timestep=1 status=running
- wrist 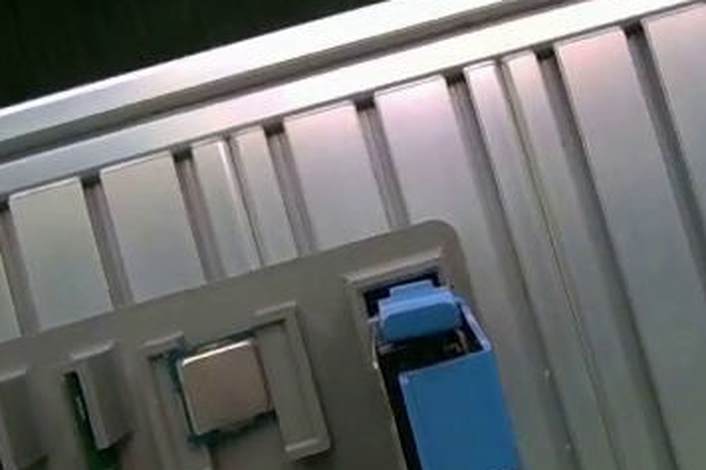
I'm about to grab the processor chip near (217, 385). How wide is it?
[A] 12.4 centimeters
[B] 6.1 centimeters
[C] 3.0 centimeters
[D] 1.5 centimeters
C
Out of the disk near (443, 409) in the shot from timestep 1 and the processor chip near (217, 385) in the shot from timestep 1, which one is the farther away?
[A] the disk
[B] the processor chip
B
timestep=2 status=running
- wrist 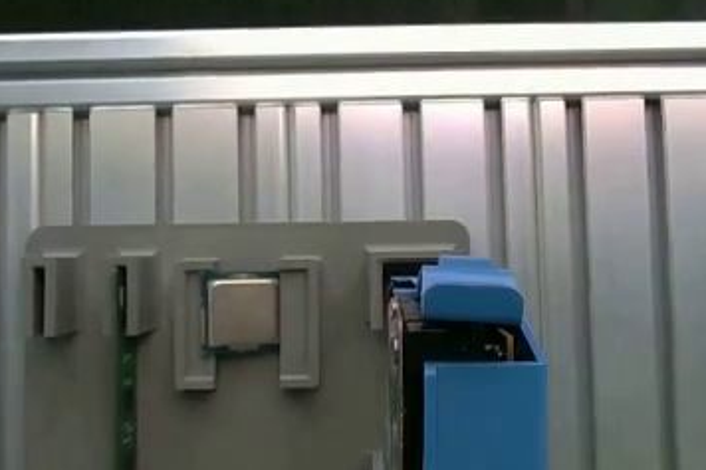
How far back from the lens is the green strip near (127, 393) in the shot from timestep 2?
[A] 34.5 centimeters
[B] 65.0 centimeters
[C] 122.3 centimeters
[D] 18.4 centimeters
A
